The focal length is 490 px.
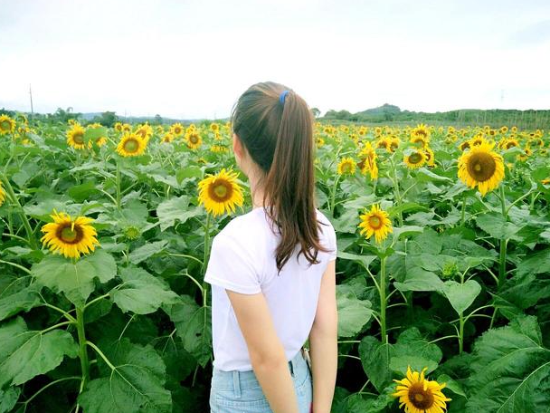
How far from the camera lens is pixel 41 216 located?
1.95 metres

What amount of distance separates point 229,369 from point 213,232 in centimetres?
124

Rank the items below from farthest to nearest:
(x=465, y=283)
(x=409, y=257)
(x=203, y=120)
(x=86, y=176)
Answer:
(x=203, y=120) → (x=86, y=176) → (x=409, y=257) → (x=465, y=283)

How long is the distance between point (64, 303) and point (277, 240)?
118 cm

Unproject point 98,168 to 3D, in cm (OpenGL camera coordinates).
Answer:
(-131, 29, -361)

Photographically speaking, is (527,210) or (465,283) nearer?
(465,283)

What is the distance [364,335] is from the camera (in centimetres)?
263

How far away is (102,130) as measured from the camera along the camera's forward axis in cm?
396

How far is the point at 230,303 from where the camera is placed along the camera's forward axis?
1516 millimetres

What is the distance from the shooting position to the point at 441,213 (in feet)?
13.4

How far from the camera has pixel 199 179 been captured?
3727 millimetres

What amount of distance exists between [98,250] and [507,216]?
228 cm

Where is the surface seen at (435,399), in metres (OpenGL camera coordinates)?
(0.60, -0.72, -1.82)

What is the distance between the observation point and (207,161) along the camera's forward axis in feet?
15.4

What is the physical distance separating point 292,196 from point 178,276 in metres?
1.40

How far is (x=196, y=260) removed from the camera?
2449mm

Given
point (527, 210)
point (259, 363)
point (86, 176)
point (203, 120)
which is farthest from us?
point (203, 120)

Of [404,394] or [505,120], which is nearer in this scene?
[404,394]

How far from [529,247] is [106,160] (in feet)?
11.4

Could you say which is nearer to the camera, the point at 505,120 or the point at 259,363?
the point at 259,363

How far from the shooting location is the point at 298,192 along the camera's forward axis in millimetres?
1454

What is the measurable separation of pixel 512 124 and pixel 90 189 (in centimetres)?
2433

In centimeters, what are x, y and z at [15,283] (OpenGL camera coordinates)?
(-121, -36, -229)
